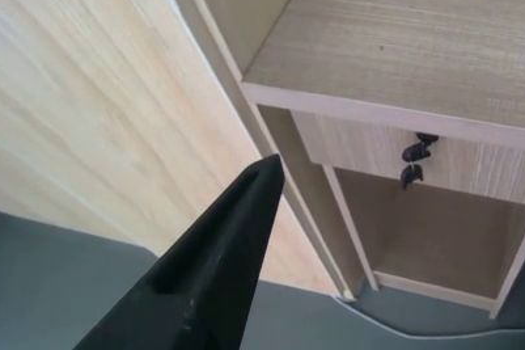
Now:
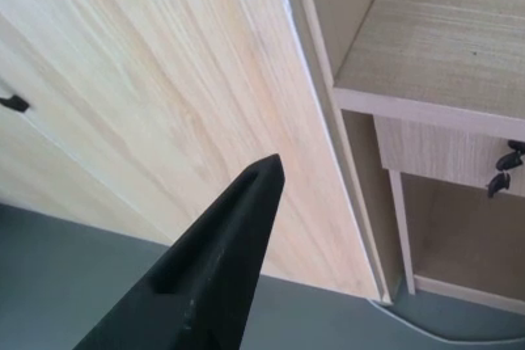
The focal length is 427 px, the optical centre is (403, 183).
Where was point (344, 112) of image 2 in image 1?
[262, 107]
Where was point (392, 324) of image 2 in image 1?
[357, 321]
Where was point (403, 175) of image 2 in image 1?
[336, 169]
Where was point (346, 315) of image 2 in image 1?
[309, 311]
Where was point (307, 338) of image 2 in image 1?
[270, 335]
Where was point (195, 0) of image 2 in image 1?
out of view
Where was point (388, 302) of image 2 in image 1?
[350, 298]
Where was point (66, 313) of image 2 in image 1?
[33, 313]
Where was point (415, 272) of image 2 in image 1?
[374, 267]
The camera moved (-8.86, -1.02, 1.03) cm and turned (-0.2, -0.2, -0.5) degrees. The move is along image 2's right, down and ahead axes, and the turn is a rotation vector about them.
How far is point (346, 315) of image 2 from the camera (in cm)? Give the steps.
In image 1: (309, 311)
Lens distortion: small
Without the rotation = (309, 311) rotated by (0.2, 0.2, 0.5) degrees = (310, 308)
Parallax in x = 310 - 346 = -36 px
Pixels from centre = 310 - 403 = -93 px
Depth = (focal length * move right - pixels from centre * move ahead) / parallax = (427 * (-8.86) - (-93) * 1.03) / (-36) = (-3783.22 - (-95.79)) / (-36) = -3687.43 / (-36) = 102.4 cm
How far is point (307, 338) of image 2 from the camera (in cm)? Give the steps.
In image 1: (270, 335)
Lens distortion: small
Without the rotation = (270, 335) rotated by (0.2, 0.2, 0.5) degrees = (270, 332)
Parallax in x = 270 - 307 = -37 px
Pixels from centre = 270 - 403 = -133 px
Depth = (focal length * move right - pixels from centre * move ahead) / parallax = (427 * (-8.86) - (-133) * 1.03) / (-37) = (-3783.22 - (-136.99)) / (-37) = -3646.23 / (-37) = 98.5 cm
